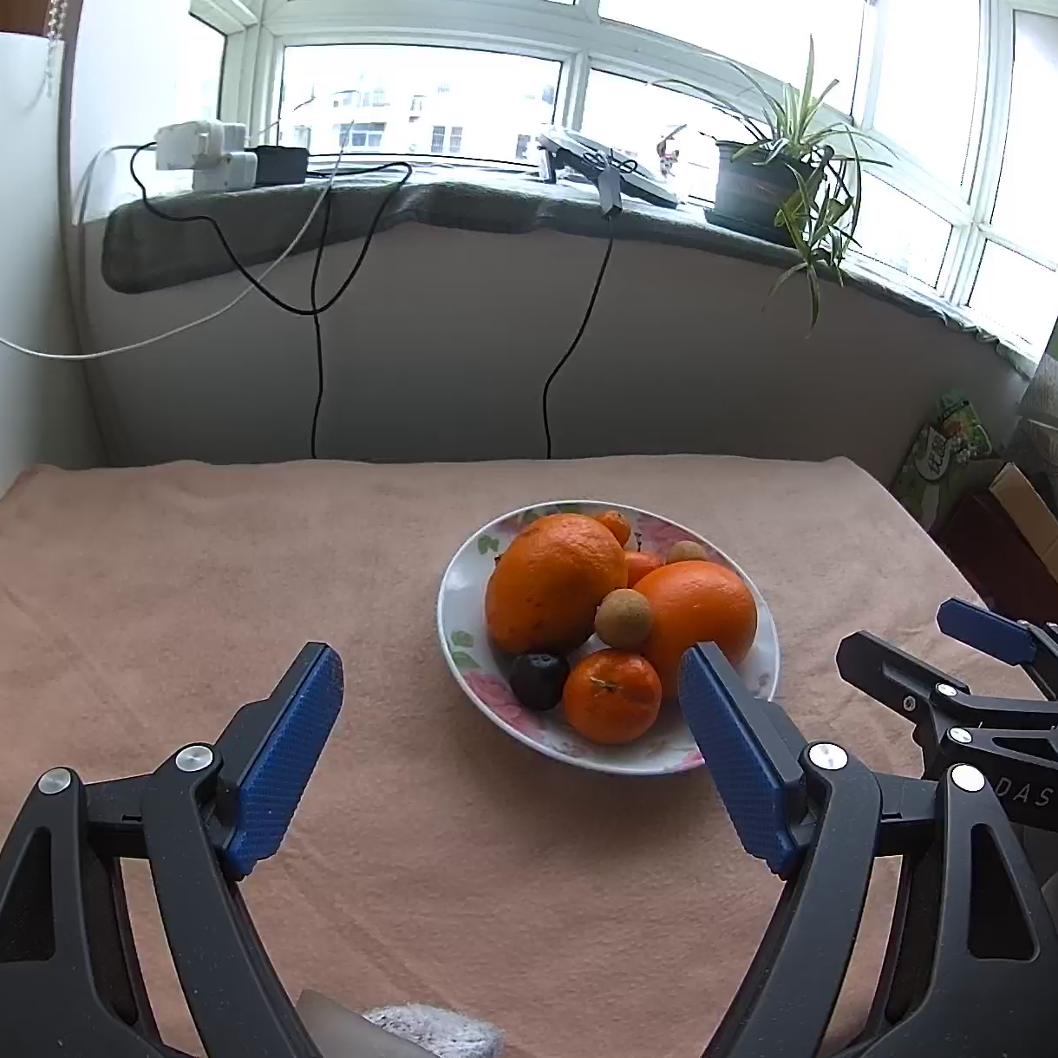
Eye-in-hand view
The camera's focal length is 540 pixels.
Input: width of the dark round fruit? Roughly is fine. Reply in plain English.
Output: The real width of the dark round fruit is roughly 0.02 meters.
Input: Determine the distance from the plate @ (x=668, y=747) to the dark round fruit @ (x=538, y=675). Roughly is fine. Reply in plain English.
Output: Between the plate @ (x=668, y=747) and the dark round fruit @ (x=538, y=675), the distance is 0.07 meters.
